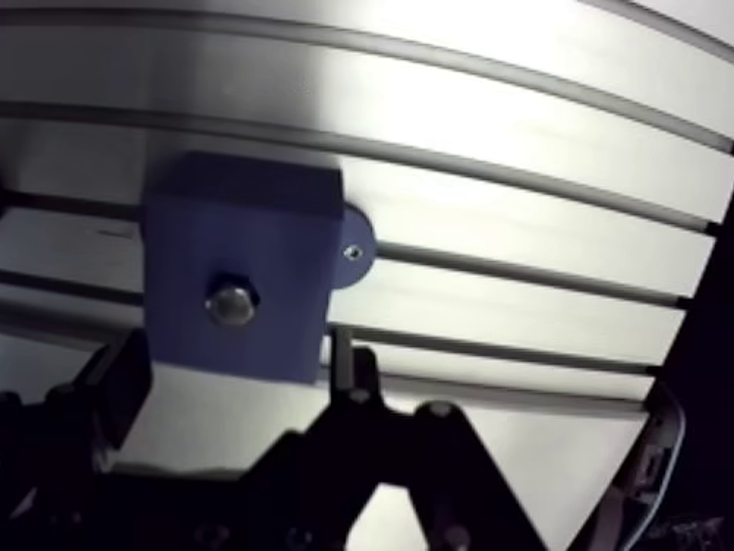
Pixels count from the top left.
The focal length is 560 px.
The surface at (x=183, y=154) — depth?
It's 25.8 cm away.
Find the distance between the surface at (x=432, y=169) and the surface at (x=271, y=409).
They're about 16.2 cm apart.
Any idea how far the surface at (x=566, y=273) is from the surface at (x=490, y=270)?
approx 4.7 cm
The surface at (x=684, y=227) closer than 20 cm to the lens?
No
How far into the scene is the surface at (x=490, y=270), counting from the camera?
Its depth is about 29.8 cm.
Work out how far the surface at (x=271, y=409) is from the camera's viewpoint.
Close to 31.5 cm.
